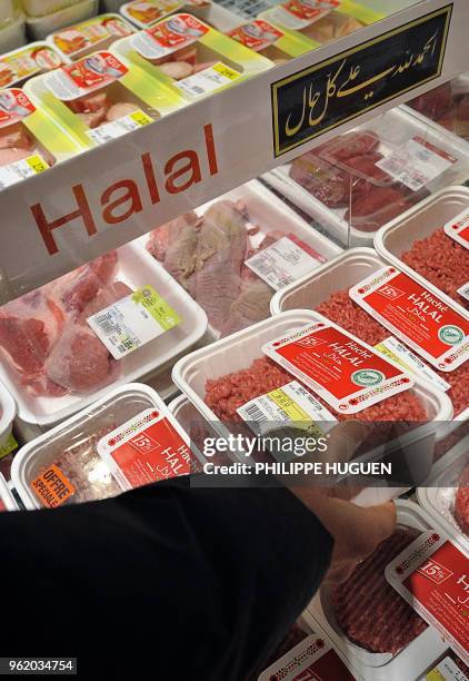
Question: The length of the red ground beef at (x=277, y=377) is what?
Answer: approximately 6.7 inches

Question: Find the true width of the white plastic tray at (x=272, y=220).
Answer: approximately 5.9 inches

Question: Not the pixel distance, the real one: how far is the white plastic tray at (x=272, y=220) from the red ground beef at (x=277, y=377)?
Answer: approximately 10.8 inches

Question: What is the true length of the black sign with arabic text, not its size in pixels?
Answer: approximately 5.6 inches

